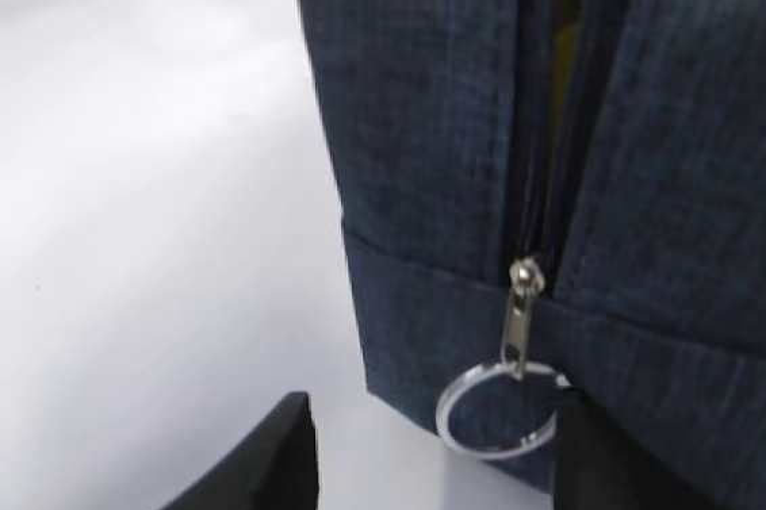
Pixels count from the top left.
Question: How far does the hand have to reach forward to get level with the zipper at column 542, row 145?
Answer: 0.7 centimeters

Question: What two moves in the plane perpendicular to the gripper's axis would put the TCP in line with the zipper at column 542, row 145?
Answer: right: 1.8 centimeters, up: 5.1 centimeters

